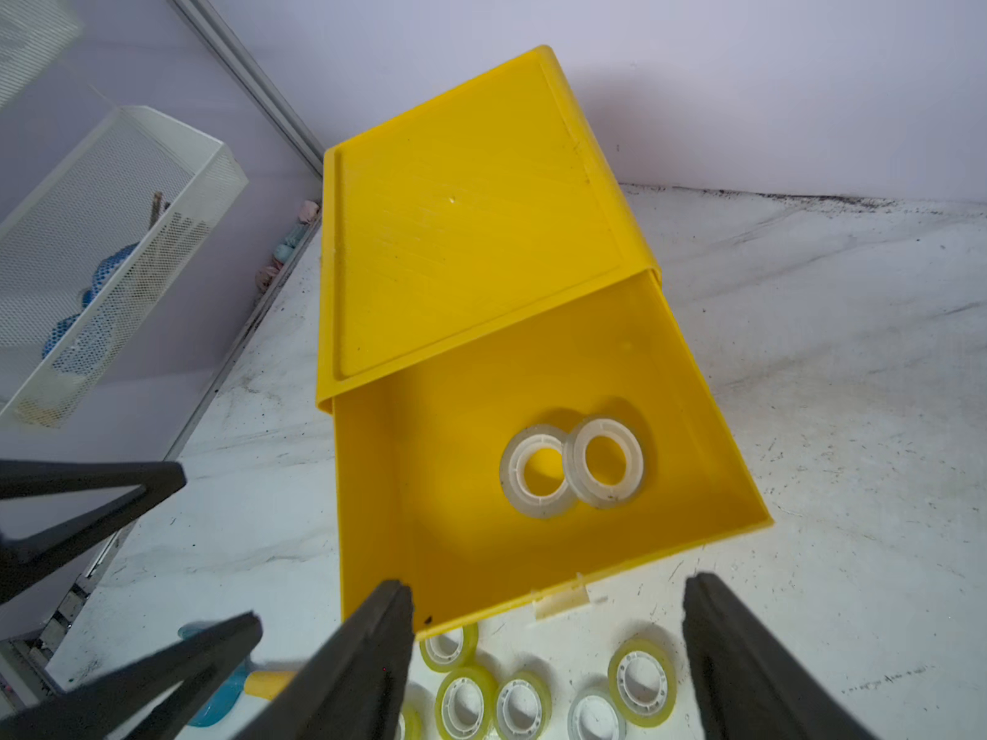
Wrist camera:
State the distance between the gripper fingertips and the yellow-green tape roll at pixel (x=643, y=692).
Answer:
Right now, the yellow-green tape roll at pixel (x=643, y=692) is 293 millimeters from the gripper tips.
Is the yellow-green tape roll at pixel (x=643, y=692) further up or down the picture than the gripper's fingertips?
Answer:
In the picture, the yellow-green tape roll at pixel (x=643, y=692) appears further down.
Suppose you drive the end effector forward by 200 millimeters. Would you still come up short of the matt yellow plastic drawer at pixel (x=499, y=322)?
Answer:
nope
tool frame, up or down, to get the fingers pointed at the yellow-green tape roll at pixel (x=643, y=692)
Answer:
For pointing at the yellow-green tape roll at pixel (x=643, y=692), the required vertical shift in the gripper's frame is down.
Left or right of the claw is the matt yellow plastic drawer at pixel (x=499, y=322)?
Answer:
To bring the tool in line with the matt yellow plastic drawer at pixel (x=499, y=322), nudge it left.
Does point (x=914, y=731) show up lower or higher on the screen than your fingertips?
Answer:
Point (x=914, y=731) is lower in the frame.
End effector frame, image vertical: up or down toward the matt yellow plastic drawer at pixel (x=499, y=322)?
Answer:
For pointing at the matt yellow plastic drawer at pixel (x=499, y=322), the required shift in the wrist image is up.
